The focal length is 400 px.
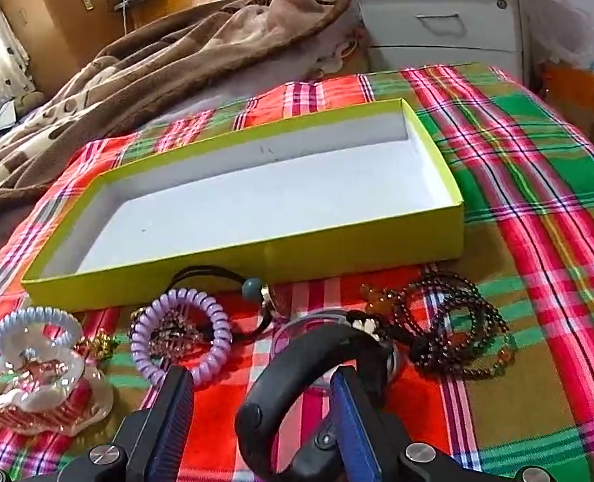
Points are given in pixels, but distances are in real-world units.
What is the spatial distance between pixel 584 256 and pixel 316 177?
0.19m

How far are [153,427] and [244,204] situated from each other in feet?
0.71

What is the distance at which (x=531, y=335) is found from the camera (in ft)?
0.51

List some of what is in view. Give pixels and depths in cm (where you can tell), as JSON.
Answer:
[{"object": "purple spiral tie", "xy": [184, 342]}, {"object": "black wristband", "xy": [262, 427], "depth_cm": 10.5}, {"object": "white nightstand", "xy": [444, 17], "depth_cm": 76.7}, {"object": "empty yellow-green box", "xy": [262, 258], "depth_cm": 20.4}, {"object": "teal bead", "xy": [249, 287], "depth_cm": 19.7}]

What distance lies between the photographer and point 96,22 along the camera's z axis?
171.1cm

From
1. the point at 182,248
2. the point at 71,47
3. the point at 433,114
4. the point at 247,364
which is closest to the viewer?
the point at 247,364

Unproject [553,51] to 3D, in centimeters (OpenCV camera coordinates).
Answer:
(71.8, -53.6, 85.1)

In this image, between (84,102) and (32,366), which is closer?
(32,366)

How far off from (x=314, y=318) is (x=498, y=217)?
12.6 centimetres

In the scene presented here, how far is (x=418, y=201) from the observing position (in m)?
0.24

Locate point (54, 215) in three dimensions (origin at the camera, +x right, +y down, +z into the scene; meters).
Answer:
(-0.269, -0.034, 0.388)

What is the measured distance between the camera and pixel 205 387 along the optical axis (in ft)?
0.57

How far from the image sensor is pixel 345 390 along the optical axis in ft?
0.34

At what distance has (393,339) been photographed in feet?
0.54

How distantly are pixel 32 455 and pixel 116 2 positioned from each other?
229.6 cm

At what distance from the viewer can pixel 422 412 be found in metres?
0.14

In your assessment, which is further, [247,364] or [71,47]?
[71,47]

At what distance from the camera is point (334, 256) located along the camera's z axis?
0.669 ft
